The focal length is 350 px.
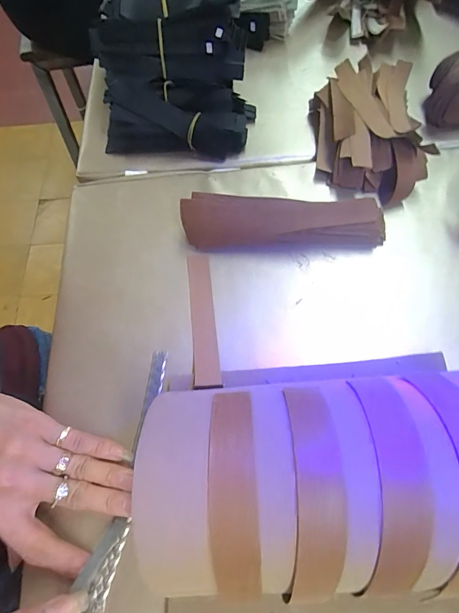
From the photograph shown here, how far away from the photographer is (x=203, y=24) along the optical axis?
1.116 ft

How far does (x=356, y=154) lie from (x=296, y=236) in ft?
0.308

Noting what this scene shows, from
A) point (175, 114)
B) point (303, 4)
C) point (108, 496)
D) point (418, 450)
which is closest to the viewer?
point (418, 450)

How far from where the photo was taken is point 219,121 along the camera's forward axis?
0.361 m

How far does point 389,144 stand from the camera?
1.006ft

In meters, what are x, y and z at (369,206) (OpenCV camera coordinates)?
(0.116, -0.083, 0.289)

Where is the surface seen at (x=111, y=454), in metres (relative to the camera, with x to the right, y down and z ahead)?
(-0.084, 0.106, 0.248)

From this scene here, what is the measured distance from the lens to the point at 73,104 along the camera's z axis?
112.1 centimetres

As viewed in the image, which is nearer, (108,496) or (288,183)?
(108,496)

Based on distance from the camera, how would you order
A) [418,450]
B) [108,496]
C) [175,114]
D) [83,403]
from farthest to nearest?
1. [175,114]
2. [83,403]
3. [108,496]
4. [418,450]

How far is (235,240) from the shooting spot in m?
0.312

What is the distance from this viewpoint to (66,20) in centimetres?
71.6

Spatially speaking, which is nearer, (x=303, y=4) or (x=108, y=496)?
(x=108, y=496)

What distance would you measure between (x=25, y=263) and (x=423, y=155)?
1.200 meters

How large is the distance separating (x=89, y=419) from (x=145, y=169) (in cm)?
25.5

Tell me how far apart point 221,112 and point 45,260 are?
0.992 metres

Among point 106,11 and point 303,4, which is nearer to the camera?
point 106,11

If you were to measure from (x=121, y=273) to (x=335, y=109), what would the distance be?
0.849ft

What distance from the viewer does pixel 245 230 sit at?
12.05 inches

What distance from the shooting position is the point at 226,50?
14.00 inches

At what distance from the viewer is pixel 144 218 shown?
345mm

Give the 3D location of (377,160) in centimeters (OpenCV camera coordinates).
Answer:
(13.4, -13.2, 31.7)

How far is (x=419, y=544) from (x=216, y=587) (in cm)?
9.1
